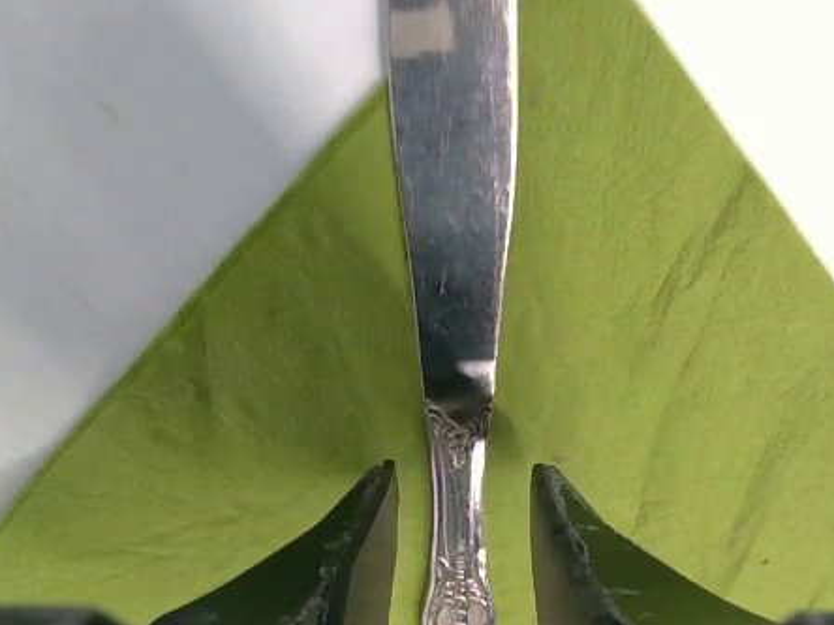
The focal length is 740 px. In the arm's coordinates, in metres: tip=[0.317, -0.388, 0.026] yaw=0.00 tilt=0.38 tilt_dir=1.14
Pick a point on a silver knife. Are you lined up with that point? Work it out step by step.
Silver knife: pixel (453, 216)
Where the gripper would land: (456, 459)
Offset right in the picture ≈ 0.000 m
Offset up in the picture ≈ 0.053 m
Picture right, in the arm's axes = (cos(yaw), sin(yaw)) = (cos(0.00), sin(0.00)) = (1.000, 0.000)
Picture up, in the arm's axes = (-sin(yaw), cos(yaw)) = (0.000, 1.000)
Move = offset right × picture right + offset up × picture up = 0.000 × (1.000, 0.000) + 0.053 × (0.000, 1.000) = (0.000, 0.053) m
New position = tip + move = (0.317, -0.388) + (0.000, 0.053) = (0.317, -0.335) m
Length of the move = √(0.000² + 0.053²) = 0.053 m
Lined up (within 0.02 m)? 0.053 ≥ 0.02, so no
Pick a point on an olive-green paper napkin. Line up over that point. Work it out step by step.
Olive-green paper napkin: pixel (709, 370)
Where the gripper would land: (456, 459)
Offset right in the picture ≈ 0.054 m
Offset up in the picture ≈ 0.017 m
Picture right, in the arm's axes = (cos(yaw), sin(yaw)) = (cos(0.00), sin(0.00)) = (1.000, 0.000)
Picture up, in the arm's axes = (-sin(yaw), cos(yaw)) = (0.000, 1.000)
Move = offset right × picture right + offset up × picture up = 0.054 × (1.000, 0.000) + 0.017 × (0.000, 1.000) = (0.054, 0.017) m
New position = tip + move = (0.317, -0.388) + (0.054, 0.017) = (0.371, -0.371) m
Length of the move = √(0.054² + 0.017²) = 0.057 m
Lined up already (within 0.02 m)? 0.057 ≥ 0.02, so no
